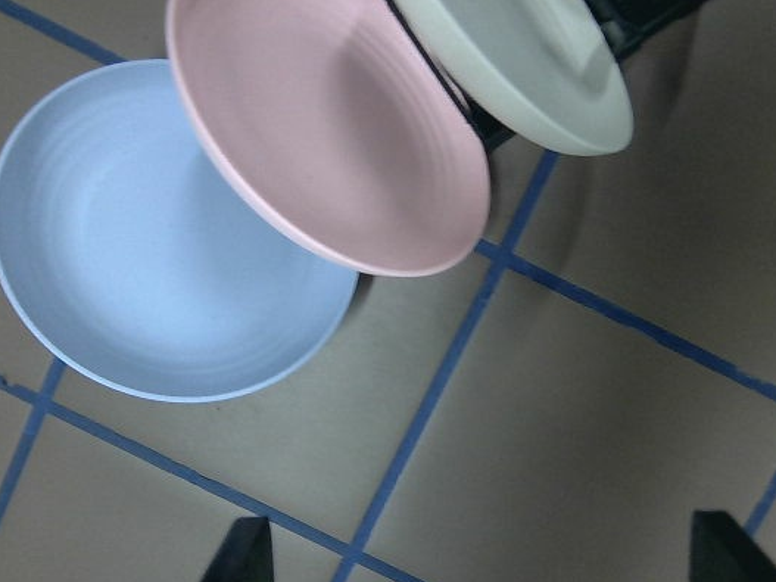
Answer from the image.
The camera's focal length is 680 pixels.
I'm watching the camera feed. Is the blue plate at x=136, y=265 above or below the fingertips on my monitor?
In the image, the blue plate at x=136, y=265 is above the fingertips.
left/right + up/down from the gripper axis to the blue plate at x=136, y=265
It's 193 millimetres left and 39 millimetres up.
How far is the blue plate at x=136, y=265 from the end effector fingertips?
332 millimetres in a straight line.
